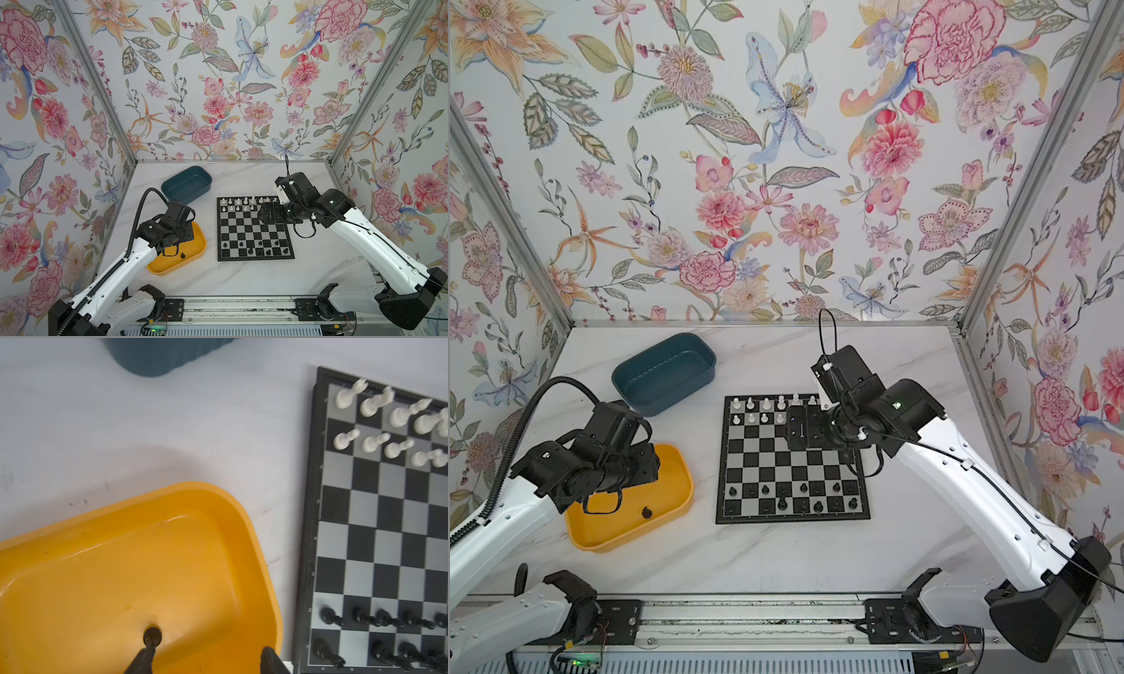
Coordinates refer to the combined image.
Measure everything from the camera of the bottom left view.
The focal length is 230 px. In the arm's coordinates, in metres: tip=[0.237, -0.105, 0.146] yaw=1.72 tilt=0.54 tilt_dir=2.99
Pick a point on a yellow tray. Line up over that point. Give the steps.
Yellow tray: at (257, 560)
Going straight down, the gripper lands at: (181, 593)
Gap right in the image: about 0.057 m
Gap up in the image: about 0.034 m
Image right, in the arm's axes = (cos(yaw), sin(yaw)) = (cos(1.72), sin(1.72)) = (-0.149, 0.989)
Image up, in the arm's axes = (-sin(yaw), cos(yaw)) = (-0.989, -0.149)
Move = gap right * image right + gap up * image up = 0.057 * (-0.149, 0.989) + 0.034 * (-0.989, -0.149) = (-0.042, 0.051) m
Target = tip + move = (0.237, -0.105) + (-0.042, 0.051) = (0.195, -0.054) m
Length of the move = sqrt((-0.042)^2 + 0.051^2) = 0.066 m
Lined up before the move (within 0.02 m)? 0.066 >= 0.02, so no
